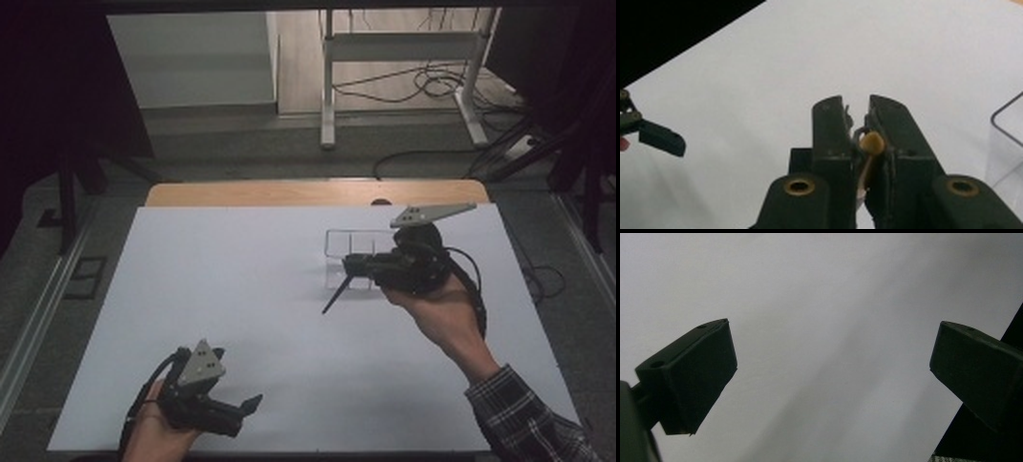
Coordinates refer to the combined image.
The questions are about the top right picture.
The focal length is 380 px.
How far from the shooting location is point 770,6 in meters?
0.553

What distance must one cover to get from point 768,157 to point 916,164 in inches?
12.36

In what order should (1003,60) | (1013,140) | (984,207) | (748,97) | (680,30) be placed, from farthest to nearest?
1. (680,30)
2. (748,97)
3. (1003,60)
4. (1013,140)
5. (984,207)

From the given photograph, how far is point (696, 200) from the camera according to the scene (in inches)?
14.54

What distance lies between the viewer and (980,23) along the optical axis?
0.420m

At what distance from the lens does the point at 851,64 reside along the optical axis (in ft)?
1.419

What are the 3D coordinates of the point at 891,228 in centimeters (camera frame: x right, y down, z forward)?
(1.4, 2.4, 7.8)

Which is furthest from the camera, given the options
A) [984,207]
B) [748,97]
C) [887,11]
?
[887,11]

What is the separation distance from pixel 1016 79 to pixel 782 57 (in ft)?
0.869

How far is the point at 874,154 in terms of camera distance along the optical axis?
0.285ft

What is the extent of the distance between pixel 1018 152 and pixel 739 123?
29.1 centimetres

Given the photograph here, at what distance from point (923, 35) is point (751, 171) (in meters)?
0.246

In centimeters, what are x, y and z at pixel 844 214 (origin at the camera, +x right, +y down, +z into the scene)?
(0.5, 2.1, 7.8)

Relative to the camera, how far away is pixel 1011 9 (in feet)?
1.379

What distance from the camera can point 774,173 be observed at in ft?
1.201

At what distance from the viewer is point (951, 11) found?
44.4cm

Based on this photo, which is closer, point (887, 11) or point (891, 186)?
point (891, 186)

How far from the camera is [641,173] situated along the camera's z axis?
0.411 m

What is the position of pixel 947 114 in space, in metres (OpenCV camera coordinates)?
(0.120, 0.000, 0.356)

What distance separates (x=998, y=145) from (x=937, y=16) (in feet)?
0.831

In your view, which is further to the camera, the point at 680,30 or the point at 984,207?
the point at 680,30

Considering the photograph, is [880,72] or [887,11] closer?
[880,72]
